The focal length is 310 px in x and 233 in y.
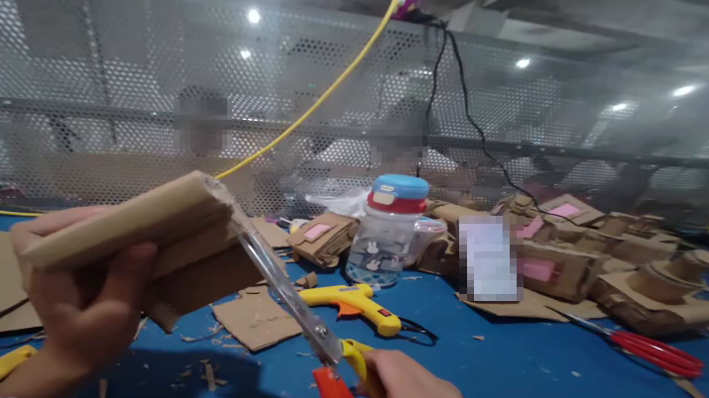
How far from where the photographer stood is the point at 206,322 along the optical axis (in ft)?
0.98

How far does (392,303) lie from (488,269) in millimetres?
152

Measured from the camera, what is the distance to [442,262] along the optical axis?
53.4cm

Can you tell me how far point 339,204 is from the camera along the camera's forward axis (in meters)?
0.68

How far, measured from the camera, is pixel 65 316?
12.5 cm

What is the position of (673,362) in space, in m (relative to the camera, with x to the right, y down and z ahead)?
(0.346, 0.242, 0.379)

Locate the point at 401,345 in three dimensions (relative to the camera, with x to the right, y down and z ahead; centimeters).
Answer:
(5.3, 21.5, 33.4)

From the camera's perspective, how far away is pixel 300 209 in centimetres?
77.5

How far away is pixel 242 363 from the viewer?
252mm

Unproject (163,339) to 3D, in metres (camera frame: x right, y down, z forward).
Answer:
(-0.191, 0.186, 0.262)

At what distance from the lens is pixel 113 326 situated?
13.8 centimetres

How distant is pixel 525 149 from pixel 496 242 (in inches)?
19.52

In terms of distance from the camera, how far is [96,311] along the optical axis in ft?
0.43

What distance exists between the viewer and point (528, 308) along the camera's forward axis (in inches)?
18.25
